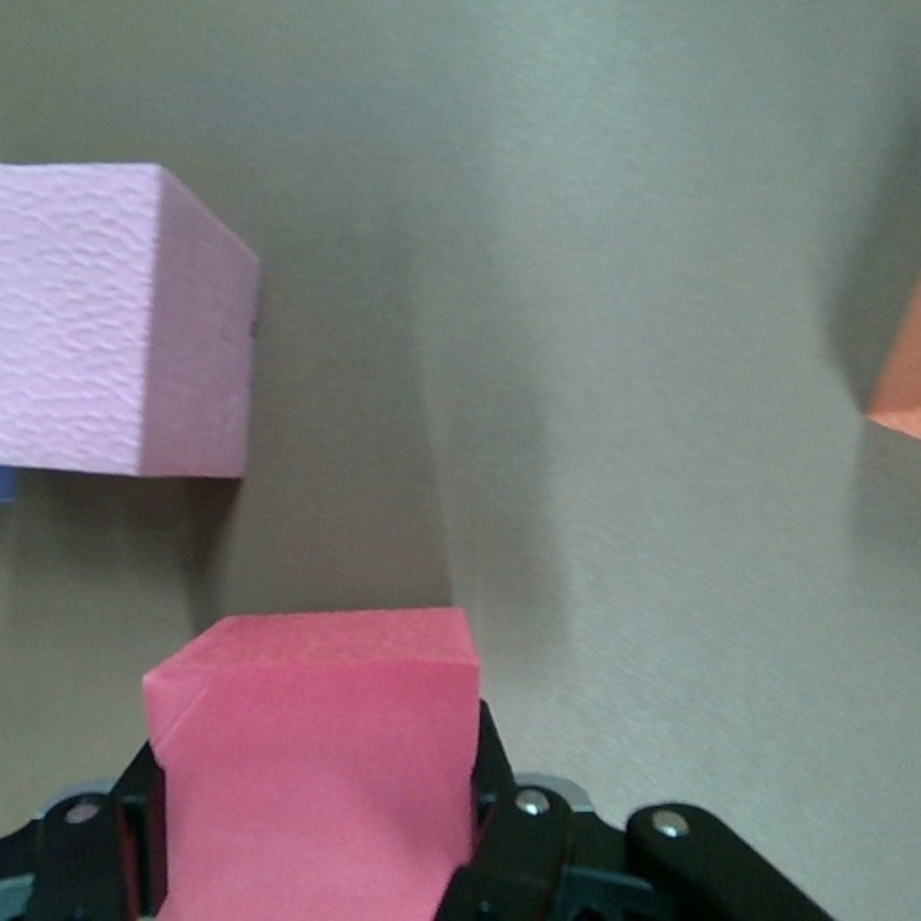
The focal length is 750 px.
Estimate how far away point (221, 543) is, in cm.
20.0
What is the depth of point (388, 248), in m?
0.195
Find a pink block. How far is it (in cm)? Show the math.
Position in the image: (64, 307)
Opposite edges: (53, 467), (73, 166)
Apparent size = √((73 − 53)² + (467 − 166)²) = 302 px
True size ≈ 5.8 cm
Depth = focal length × true size / apparent size = 750 × 5.8 / 302 = 14.4 cm
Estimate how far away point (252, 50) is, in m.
0.201
